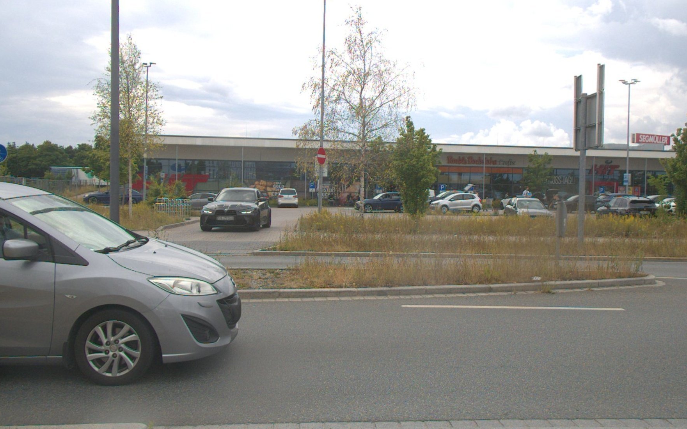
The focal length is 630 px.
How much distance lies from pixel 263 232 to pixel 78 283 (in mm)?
15649

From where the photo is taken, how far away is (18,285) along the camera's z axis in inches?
198

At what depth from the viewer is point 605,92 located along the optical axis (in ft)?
52.7

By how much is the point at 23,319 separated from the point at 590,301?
7169 mm

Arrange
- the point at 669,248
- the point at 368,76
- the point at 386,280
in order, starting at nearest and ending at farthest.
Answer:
the point at 386,280
the point at 669,248
the point at 368,76

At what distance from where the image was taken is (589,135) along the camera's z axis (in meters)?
17.1

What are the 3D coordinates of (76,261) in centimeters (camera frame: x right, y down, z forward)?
(-215, 36, 513)

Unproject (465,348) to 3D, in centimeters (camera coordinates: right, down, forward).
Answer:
(124, 129, 635)

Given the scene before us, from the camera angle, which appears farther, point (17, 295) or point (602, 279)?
point (602, 279)

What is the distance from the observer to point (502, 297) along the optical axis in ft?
29.8

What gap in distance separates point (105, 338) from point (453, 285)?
5.50 meters

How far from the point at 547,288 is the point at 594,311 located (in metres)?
1.58

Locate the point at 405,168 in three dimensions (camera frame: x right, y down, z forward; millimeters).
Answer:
(2792, -1980, 28512)

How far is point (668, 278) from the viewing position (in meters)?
11.4

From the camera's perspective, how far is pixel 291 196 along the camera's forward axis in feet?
187

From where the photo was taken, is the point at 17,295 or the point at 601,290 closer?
the point at 17,295

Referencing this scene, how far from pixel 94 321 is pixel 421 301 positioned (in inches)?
188

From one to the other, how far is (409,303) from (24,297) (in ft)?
16.3

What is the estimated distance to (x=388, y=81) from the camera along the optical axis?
78.0ft

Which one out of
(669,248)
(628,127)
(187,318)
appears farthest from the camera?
(628,127)

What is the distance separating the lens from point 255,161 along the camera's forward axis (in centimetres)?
6812

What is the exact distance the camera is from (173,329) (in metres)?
5.38

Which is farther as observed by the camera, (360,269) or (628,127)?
(628,127)
